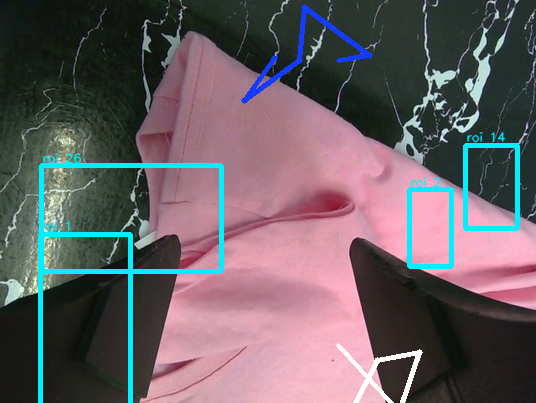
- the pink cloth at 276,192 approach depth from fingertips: 1.8 inches
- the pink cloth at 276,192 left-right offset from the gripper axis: Right 0.2 inches
